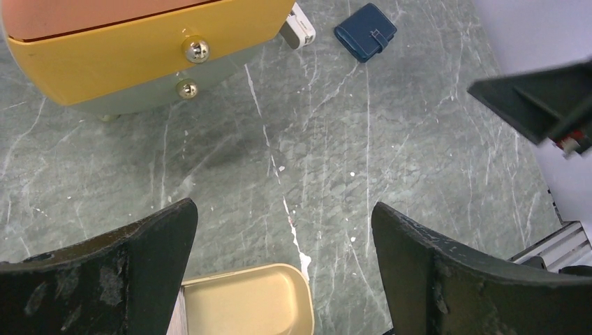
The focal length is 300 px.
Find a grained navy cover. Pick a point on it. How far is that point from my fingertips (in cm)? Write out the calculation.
Where the fingertips would meet: pixel (282, 204), depth ≈ 14.9 cm
Grained navy cover: pixel (364, 33), depth ≈ 50.2 cm
Ahead = object depth − fingertip depth = 50.2 − 14.9 = 35.3 cm
Right of the fingertips ≈ 12.2 cm
Down from the fingertips ≈ -24.6 cm
Total distance = √(ahead² + right² + down²) = √(35.3² + 12.2² + (-24.6)²) = 44.7 cm
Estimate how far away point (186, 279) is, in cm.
31.3
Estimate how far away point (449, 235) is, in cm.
50.0
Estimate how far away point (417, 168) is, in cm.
50.6
